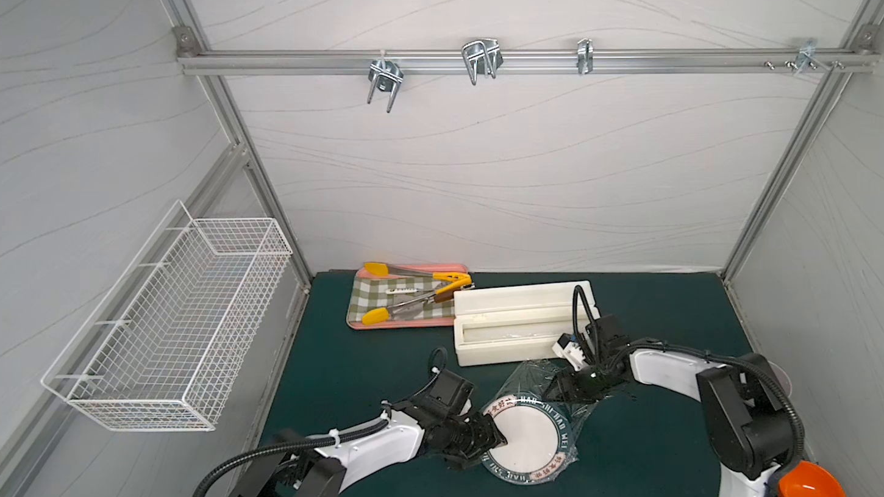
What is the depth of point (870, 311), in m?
0.807
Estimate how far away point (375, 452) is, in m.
0.535
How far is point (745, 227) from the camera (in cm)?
115.6
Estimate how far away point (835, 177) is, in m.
0.897
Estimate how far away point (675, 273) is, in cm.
127.2
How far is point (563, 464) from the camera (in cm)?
86.5
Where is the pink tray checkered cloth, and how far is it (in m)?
(404, 297), 1.173 m
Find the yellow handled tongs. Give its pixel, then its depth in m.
(444, 285), 1.167 m
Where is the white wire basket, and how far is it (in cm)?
(160, 351), 68.0 cm
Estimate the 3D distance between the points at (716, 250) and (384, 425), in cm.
102.0
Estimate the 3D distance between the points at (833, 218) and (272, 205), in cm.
122.5
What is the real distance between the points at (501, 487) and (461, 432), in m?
0.173
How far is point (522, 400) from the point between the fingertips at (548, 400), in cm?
5.7
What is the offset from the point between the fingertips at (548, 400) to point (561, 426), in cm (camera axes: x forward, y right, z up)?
-3.0, 2.4, -4.8
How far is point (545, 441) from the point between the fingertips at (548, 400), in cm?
9.0
